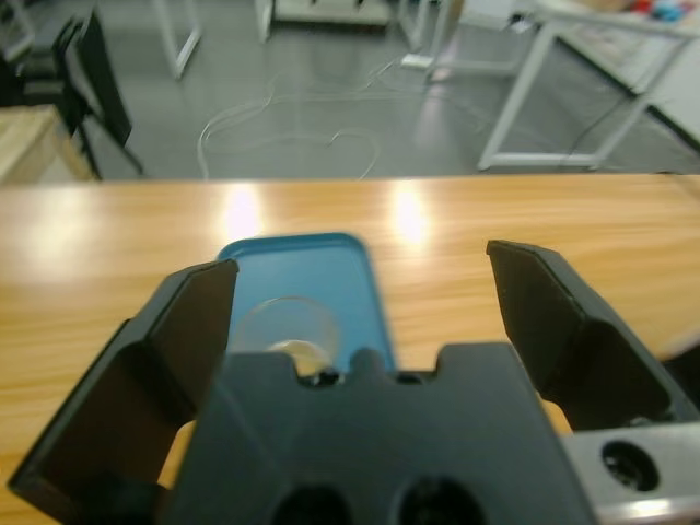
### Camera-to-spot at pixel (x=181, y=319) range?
0.085 m

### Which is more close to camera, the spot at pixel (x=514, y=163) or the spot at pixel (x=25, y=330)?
the spot at pixel (x=25, y=330)

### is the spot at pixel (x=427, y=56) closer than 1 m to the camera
no

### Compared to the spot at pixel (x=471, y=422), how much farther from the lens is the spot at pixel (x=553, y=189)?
0.441 m

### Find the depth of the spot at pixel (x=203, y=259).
0.359 m

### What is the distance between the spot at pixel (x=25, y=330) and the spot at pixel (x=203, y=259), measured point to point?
0.169 m

